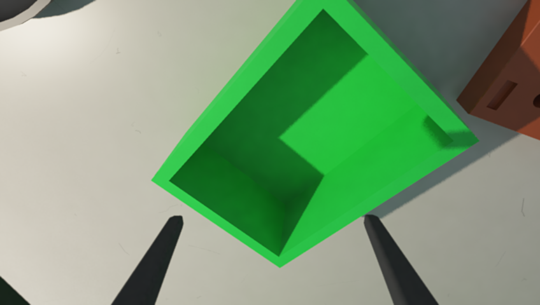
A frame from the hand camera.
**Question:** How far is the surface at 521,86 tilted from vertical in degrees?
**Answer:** 90

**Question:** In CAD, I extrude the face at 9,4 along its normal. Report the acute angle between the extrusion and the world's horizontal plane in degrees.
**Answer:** 54

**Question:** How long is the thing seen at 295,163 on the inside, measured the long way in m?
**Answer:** 0.131

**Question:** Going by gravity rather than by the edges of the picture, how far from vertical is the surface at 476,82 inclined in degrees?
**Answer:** 0

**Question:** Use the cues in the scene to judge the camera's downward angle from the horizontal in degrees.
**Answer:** 57

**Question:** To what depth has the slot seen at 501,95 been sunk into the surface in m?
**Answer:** 0.004

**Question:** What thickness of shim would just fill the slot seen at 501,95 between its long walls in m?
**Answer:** 0.007

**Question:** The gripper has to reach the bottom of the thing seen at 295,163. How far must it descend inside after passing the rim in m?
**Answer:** 0.053

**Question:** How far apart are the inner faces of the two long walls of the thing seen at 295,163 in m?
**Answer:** 0.091

